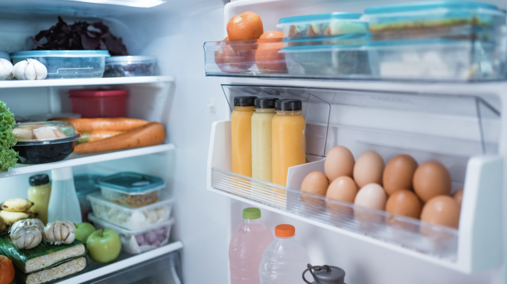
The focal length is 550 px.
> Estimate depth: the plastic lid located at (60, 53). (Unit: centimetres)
100.6 centimetres.
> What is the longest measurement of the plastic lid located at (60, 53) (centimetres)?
18.0 centimetres.
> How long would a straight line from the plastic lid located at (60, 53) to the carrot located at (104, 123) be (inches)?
7.0 inches.
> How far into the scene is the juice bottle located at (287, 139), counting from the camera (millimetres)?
808 millimetres.
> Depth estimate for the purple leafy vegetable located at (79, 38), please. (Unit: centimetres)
110.0 centimetres.
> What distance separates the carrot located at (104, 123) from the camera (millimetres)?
1123 millimetres.
